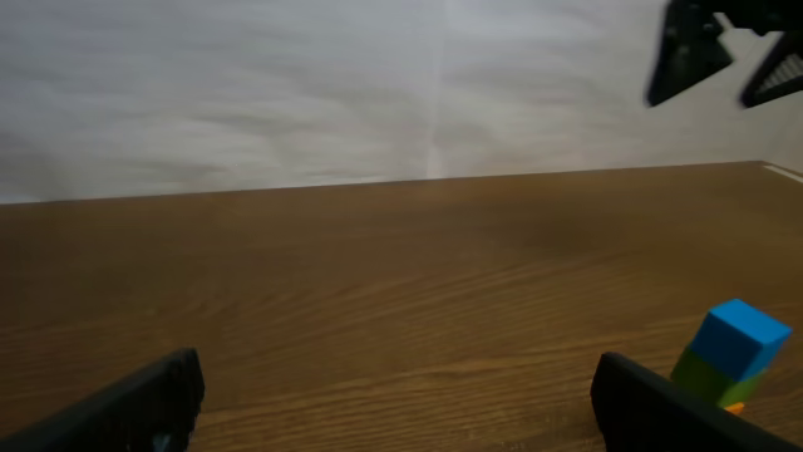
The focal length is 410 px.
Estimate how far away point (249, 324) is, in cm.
36.3
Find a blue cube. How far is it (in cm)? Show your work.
Location: (739, 339)
Edges: (719, 369), (757, 310)
Size in the image = √((757 - 719)² + (369 - 310)²) = 70 px
Real size ≈ 3.7 cm
Depth = focal length × real size / size in the image = 410 × 3.7 / 70 = 21.7 cm
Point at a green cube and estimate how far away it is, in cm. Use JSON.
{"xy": [705, 374], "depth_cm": 22.9}
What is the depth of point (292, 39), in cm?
53.5
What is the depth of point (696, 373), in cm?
23.4
